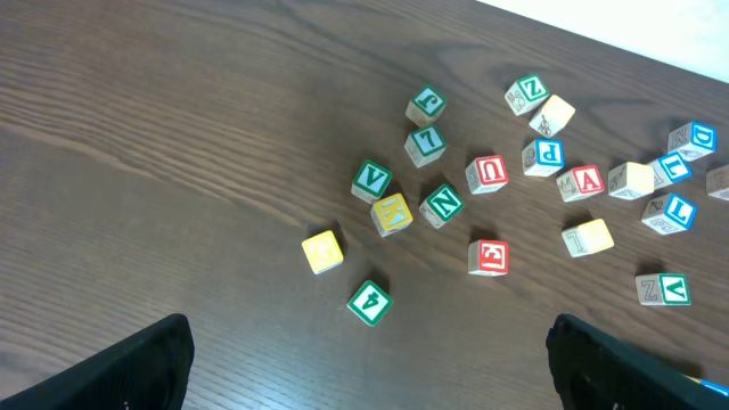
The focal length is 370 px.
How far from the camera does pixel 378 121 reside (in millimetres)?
412

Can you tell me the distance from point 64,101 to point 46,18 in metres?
0.109

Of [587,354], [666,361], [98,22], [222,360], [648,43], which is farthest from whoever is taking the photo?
[648,43]

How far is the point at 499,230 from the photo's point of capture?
1.285 feet

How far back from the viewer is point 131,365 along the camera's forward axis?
7.5 centimetres

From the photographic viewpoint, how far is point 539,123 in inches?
16.42

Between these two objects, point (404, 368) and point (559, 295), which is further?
point (559, 295)

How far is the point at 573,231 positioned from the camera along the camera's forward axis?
1.236 feet

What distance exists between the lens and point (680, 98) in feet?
1.510

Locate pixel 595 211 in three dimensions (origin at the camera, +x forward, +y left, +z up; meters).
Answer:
(0.408, -0.253, -0.006)

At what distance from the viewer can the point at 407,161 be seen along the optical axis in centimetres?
40.3

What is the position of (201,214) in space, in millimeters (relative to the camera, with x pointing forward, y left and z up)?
(367, 166, -9)

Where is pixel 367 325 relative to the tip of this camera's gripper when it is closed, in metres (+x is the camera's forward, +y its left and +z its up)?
(0.259, -0.001, -0.081)

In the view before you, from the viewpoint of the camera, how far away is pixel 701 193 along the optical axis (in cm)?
42.6

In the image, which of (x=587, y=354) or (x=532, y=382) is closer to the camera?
(x=587, y=354)

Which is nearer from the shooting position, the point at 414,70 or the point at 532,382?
the point at 532,382

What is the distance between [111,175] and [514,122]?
0.438m

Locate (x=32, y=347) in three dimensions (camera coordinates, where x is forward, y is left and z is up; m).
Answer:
(0.323, 0.295, -0.125)

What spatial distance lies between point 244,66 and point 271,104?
57mm

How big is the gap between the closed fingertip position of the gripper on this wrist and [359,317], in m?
0.270

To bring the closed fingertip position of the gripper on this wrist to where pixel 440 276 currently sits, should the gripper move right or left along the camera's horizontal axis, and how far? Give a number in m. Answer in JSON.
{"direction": "right", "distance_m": 0.074}

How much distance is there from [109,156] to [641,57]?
0.641 metres

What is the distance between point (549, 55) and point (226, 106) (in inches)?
15.51

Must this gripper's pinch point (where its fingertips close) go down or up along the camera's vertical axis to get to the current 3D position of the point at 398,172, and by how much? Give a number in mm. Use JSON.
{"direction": "up", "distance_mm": 69}

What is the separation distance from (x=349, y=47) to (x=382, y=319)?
30.9 cm

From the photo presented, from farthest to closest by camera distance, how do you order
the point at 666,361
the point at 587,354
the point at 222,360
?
the point at 666,361 > the point at 222,360 > the point at 587,354

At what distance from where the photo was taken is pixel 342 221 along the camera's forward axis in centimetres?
37.8
